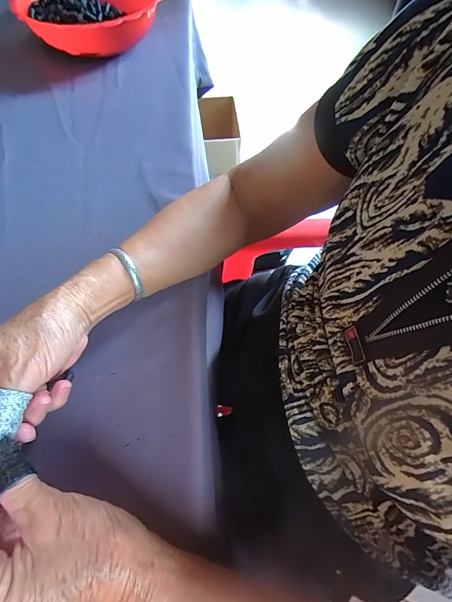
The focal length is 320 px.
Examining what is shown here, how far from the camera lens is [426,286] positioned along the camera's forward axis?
0.597 feet

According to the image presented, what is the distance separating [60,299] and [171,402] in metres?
0.133

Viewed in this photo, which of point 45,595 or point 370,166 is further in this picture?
point 370,166

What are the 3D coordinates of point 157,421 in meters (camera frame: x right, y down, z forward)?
(-0.062, 0.108, 0.290)

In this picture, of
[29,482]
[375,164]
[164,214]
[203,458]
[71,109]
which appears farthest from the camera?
[71,109]

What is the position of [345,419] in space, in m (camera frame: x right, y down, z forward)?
(0.087, 0.086, 0.237)

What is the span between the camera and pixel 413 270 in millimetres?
191

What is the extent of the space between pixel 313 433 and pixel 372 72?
0.263 metres

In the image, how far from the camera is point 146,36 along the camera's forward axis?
56.9 centimetres

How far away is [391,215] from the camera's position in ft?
0.683

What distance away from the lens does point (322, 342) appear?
25.8 centimetres

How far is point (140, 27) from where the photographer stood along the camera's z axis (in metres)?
0.528

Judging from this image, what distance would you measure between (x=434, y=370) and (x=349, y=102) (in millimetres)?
189

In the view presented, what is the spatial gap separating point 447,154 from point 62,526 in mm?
303

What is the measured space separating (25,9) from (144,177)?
44.9 centimetres

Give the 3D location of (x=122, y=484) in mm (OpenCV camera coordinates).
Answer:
(-84, 148, 261)

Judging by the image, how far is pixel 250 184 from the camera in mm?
337

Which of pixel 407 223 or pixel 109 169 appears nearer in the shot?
pixel 407 223

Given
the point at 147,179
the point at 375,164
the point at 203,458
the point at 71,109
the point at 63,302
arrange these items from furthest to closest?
1. the point at 71,109
2. the point at 147,179
3. the point at 203,458
4. the point at 63,302
5. the point at 375,164

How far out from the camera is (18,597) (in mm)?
166

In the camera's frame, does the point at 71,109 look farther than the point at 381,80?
Yes

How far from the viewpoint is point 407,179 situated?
0.202m

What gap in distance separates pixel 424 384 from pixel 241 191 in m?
0.249
